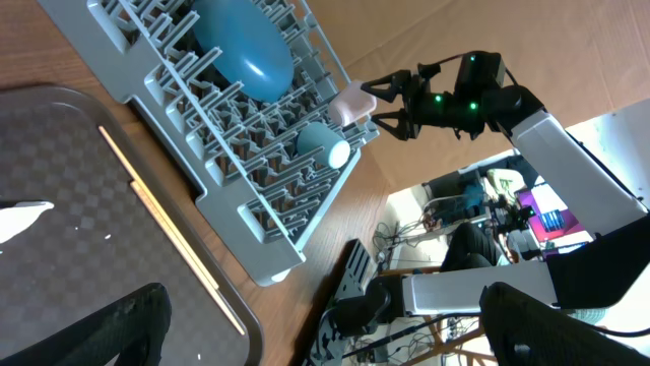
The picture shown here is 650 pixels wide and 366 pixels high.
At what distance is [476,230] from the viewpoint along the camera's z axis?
1.90 m

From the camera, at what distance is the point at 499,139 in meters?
0.88

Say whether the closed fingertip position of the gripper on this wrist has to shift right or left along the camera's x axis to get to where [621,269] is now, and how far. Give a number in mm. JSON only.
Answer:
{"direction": "right", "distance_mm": 305}

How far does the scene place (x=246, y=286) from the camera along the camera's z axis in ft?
1.56

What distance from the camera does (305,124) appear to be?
585 mm

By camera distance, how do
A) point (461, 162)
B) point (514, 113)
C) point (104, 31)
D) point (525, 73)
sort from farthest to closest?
point (461, 162) > point (525, 73) > point (514, 113) > point (104, 31)

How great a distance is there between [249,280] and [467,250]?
155.7 centimetres

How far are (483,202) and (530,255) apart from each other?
0.56 meters

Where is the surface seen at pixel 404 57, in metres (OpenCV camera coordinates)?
(0.201, -0.328, 0.858)

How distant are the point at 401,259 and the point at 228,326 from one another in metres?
2.56

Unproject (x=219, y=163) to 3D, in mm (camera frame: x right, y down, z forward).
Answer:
(-137, -26, 421)

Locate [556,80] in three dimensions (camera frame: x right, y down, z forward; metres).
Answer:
(0.551, -0.247, 0.787)

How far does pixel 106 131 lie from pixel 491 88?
53.0 cm

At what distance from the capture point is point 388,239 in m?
2.77

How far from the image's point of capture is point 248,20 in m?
0.52

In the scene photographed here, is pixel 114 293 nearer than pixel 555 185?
Yes

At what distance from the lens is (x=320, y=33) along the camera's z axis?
0.76 m

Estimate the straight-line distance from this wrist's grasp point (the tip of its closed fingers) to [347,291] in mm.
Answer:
572

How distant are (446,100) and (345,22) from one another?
46.4cm

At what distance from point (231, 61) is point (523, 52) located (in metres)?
0.69

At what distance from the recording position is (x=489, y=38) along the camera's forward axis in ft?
2.56

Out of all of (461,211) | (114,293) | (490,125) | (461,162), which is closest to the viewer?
(114,293)

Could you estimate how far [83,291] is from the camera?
31.5 cm

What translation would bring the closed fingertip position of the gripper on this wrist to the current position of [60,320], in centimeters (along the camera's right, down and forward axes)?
(-24.0, 9.0, 19.8)

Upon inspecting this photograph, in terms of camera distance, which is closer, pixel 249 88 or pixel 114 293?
pixel 114 293

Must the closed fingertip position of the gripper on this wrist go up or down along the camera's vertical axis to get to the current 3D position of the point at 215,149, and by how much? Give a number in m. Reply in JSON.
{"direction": "up", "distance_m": 0.075}
